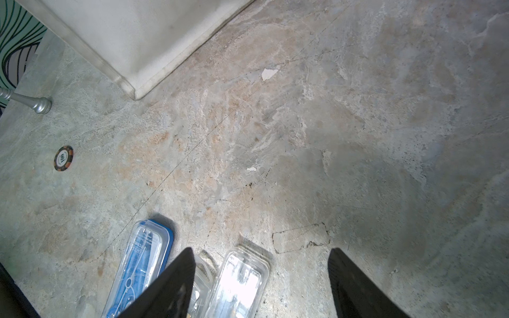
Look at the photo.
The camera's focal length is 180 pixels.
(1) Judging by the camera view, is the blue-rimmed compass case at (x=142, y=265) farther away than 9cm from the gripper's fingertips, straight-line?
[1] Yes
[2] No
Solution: 1
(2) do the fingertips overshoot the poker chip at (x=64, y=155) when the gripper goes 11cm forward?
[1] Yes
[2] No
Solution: 2
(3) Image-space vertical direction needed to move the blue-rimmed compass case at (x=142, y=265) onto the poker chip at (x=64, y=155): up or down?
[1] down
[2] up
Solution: 2
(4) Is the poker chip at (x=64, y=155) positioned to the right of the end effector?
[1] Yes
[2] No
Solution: 2
